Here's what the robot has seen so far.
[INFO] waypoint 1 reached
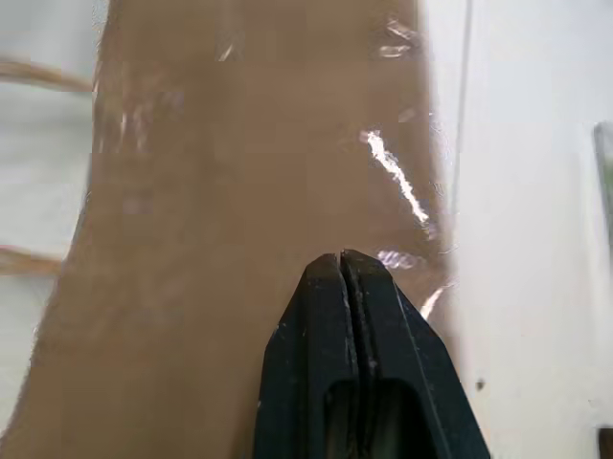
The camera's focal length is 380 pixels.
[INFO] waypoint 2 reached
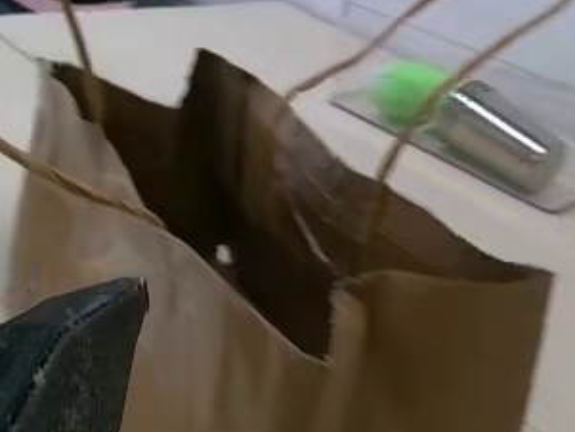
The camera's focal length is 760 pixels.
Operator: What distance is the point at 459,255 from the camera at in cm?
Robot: 22.0cm
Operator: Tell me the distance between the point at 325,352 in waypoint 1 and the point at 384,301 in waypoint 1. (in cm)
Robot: 1.6cm
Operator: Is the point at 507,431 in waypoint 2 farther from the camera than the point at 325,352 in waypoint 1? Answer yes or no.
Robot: yes
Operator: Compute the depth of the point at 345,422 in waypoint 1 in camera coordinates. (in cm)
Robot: 6.1cm
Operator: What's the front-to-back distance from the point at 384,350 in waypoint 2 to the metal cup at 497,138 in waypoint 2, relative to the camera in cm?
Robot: 40.4cm
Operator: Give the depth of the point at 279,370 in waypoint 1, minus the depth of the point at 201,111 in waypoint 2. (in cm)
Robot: -24.4cm
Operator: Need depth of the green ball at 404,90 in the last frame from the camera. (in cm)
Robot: 61.3cm
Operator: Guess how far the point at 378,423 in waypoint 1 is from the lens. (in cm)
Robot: 6.1cm
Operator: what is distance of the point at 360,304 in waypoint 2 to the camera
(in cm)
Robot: 15.9cm
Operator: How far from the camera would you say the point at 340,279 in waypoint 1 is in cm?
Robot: 7.6cm
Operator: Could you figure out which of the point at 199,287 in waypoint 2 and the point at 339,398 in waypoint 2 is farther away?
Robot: the point at 199,287 in waypoint 2
